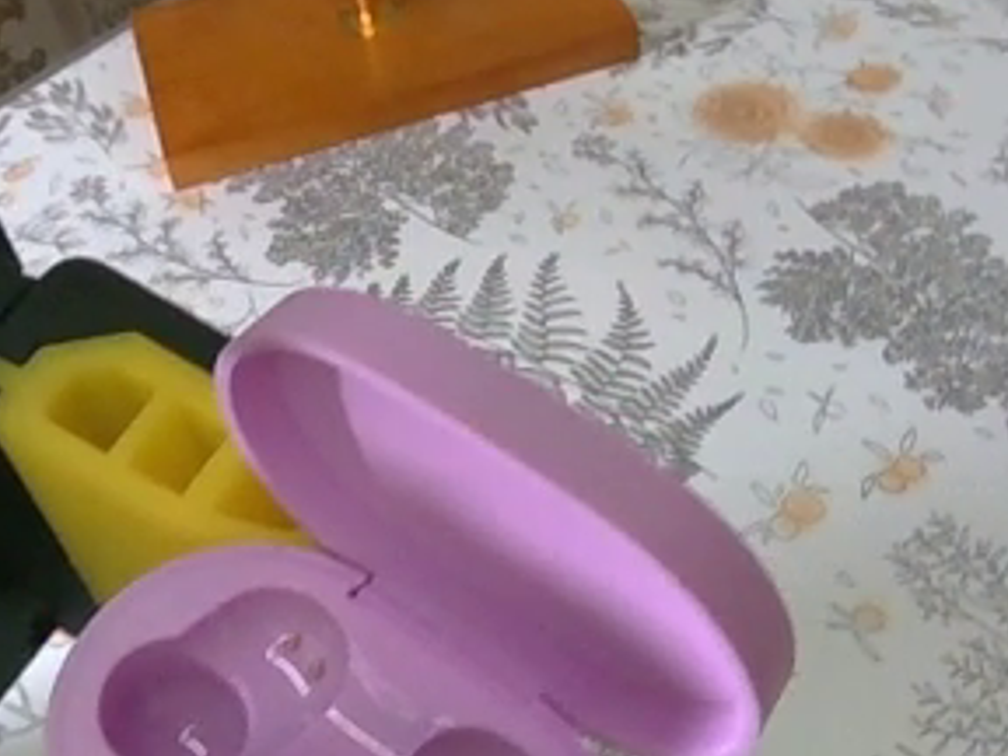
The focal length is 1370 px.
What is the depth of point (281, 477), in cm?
14.1
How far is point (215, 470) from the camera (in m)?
0.16
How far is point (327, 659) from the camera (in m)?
0.14
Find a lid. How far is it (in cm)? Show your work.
Pixel: (519, 523)
Edge pixels: (230, 348), (777, 694)
Span in the image = √((777 − 230)² + (694 − 348)²) = 647 px
Real span ≈ 5.8 cm
Distance from the camera = focal length × real span ÷ span in the image = 1370 × 5.8 ÷ 647 = 12.3 cm
